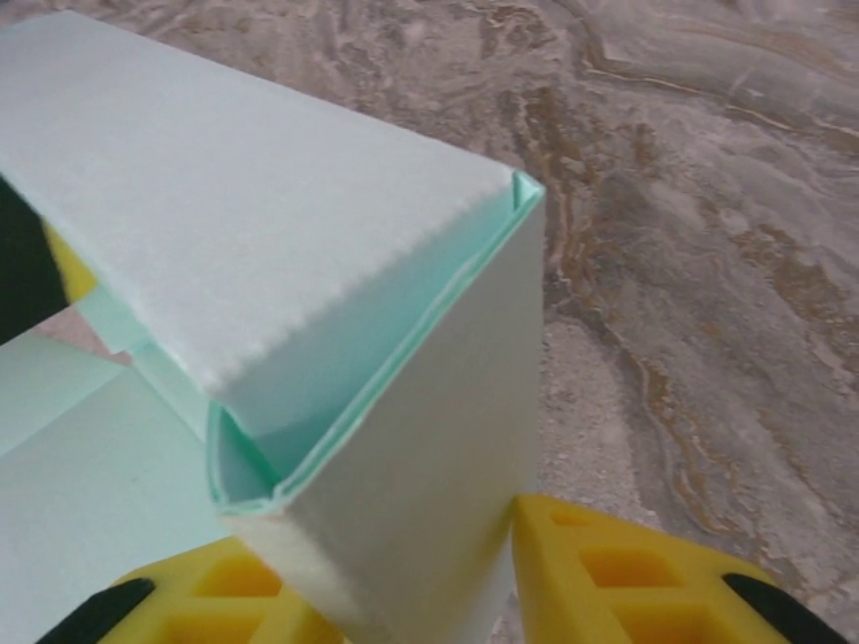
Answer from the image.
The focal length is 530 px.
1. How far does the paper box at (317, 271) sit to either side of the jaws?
Roughly 0.5 in to the left.
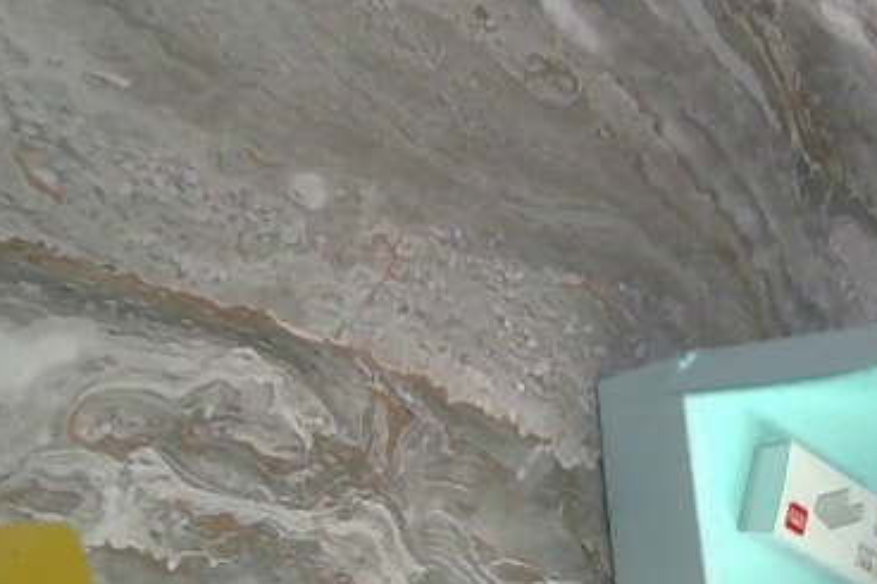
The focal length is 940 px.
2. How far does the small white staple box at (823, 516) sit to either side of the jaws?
Roughly 3.4 in to the right.
